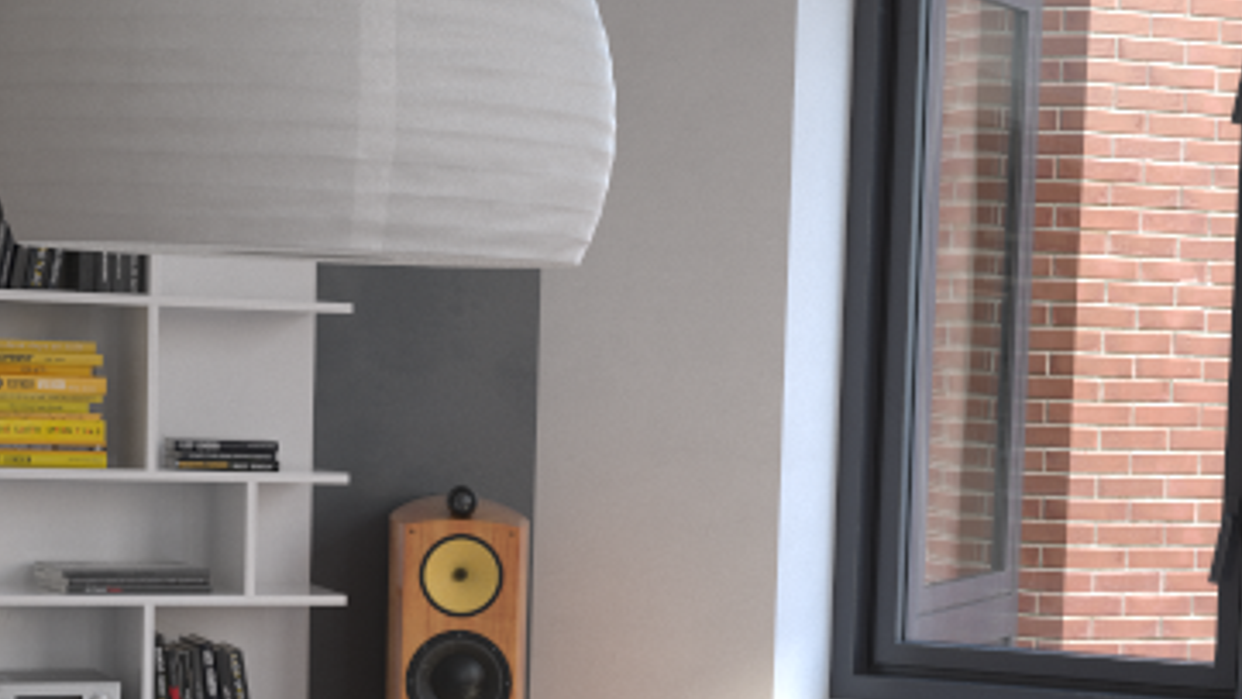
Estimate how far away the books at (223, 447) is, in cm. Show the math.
Edges: (167, 447), (279, 450)
Actual span ≈ 23.1 cm
Span in pixels = √((279 − 167)² + (450 − 447)²) = 112 px
Focal length ≈ 3050 px
Depth = focal length × actual span / span in pixels = 3050 × 23.1 / 112 = 629.1 cm
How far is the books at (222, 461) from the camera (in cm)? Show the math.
Edges: (166, 458), (278, 459)
Actual span ≈ 23.1 cm
Span in pixels = √((278 − 166)² + (459 − 458)²) = 112 px
Depth = focal length × actual span / span in pixels = 3050 × 23.1 / 112 = 629.1 cm
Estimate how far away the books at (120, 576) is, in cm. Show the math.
Edges: (31, 576), (209, 582)
Actual span ≈ 36.7 cm
Span in pixels = √((209 − 31)² + (582 − 576)²) = 178 px
Depth = focal length × actual span / span in pixels = 3050 × 36.7 / 178 = 628.8 cm
